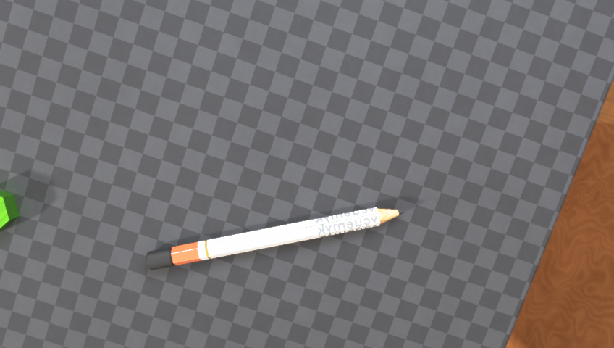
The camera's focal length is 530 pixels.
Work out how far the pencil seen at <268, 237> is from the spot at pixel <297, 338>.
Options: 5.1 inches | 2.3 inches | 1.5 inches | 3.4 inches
2.3 inches
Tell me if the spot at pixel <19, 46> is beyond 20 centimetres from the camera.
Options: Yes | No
Yes
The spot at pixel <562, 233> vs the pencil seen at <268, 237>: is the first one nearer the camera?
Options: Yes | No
No
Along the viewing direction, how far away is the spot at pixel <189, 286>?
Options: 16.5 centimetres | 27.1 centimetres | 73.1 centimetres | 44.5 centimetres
27.1 centimetres
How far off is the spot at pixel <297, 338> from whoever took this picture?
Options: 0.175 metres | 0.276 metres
0.276 metres
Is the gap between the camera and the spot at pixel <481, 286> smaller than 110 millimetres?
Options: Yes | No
No
